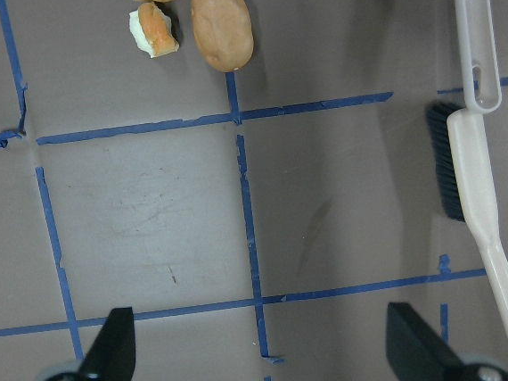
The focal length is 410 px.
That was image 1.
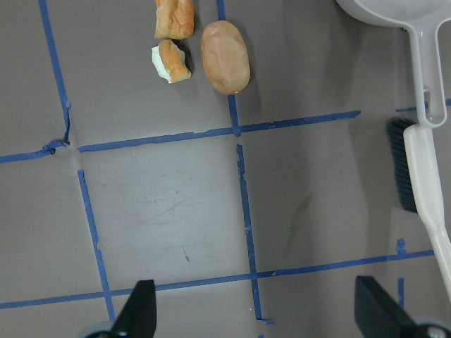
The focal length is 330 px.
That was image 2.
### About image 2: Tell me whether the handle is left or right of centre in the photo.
Right.

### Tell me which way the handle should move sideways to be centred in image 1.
Left.

